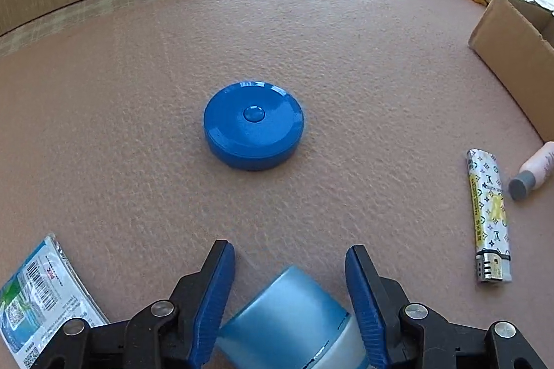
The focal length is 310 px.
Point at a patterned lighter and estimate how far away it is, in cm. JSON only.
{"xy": [483, 169], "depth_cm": 15.7}
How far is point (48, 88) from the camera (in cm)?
15.8
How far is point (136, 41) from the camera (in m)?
0.187
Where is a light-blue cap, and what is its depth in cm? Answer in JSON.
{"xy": [290, 324], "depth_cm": 8.5}
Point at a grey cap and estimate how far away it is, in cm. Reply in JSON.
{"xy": [522, 183], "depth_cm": 15.3}
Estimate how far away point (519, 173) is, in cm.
15.9
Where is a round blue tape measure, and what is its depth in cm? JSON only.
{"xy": [251, 122], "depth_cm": 14.7}
